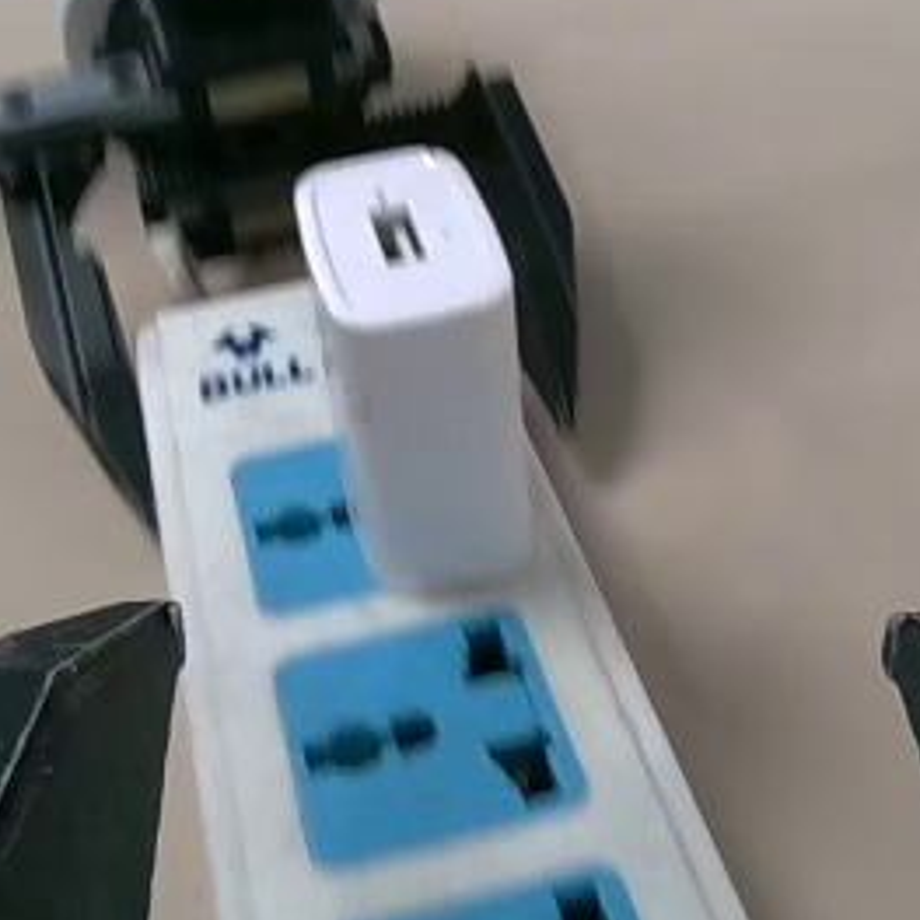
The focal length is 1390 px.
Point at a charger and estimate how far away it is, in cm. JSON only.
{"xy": [414, 372], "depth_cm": 15.9}
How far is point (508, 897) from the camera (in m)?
0.15
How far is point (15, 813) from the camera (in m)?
0.07
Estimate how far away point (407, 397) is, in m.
0.16
